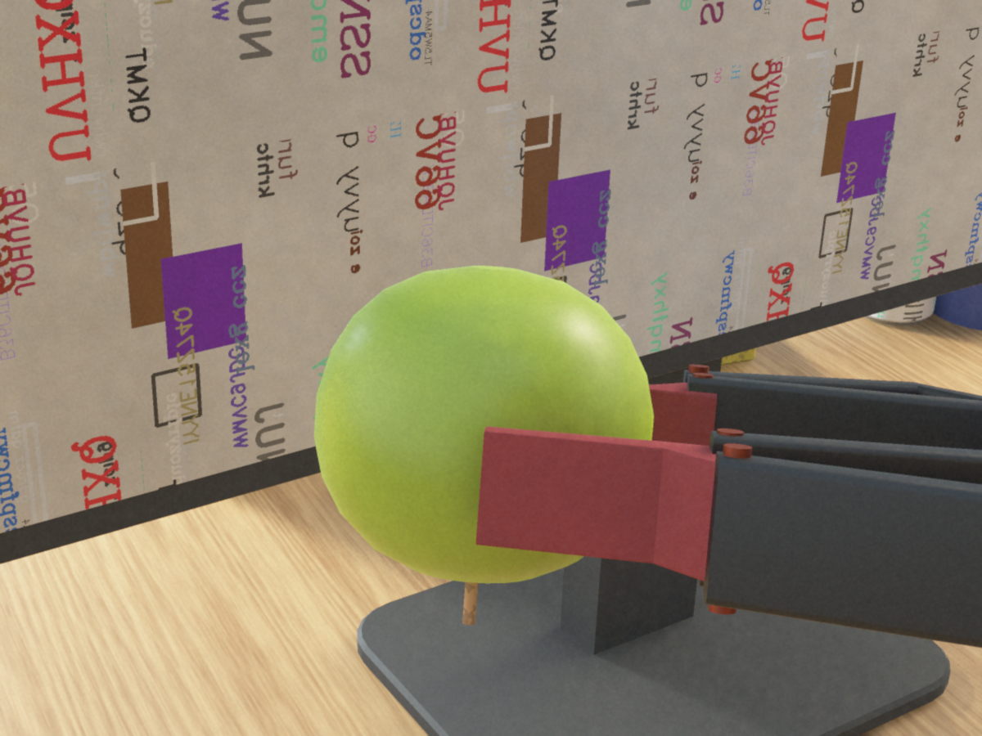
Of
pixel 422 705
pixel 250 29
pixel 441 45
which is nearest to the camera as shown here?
pixel 250 29

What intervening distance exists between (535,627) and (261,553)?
0.479 ft

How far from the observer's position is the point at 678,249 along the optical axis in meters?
0.587

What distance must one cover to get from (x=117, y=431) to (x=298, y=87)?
120mm

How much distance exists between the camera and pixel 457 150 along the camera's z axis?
1.683 ft

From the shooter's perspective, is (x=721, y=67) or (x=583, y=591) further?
(x=583, y=591)

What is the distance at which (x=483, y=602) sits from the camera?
2.305 feet

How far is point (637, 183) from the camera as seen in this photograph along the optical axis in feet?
1.844

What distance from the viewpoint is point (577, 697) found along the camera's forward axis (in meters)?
0.645

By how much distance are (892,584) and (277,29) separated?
28.6 centimetres

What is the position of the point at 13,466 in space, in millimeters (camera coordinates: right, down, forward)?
(-143, 30, 470)

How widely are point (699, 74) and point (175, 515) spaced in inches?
14.35

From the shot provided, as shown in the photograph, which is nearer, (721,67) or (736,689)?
(721,67)

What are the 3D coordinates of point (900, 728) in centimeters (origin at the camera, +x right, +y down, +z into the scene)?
(17.0, 15.0, 65.0)

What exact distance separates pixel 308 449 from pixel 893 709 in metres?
0.281

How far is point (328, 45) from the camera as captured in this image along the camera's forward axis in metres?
0.471

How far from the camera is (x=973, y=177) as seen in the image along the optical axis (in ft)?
2.184

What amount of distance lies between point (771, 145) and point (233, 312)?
0.729 ft

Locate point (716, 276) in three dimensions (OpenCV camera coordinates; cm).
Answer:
(8.7, -3.5, 60.4)

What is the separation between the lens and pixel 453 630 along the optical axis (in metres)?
0.683

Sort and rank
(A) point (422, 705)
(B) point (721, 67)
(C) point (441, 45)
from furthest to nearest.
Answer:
(A) point (422, 705), (B) point (721, 67), (C) point (441, 45)

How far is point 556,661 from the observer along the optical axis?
0.666 m

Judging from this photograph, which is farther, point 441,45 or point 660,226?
point 660,226
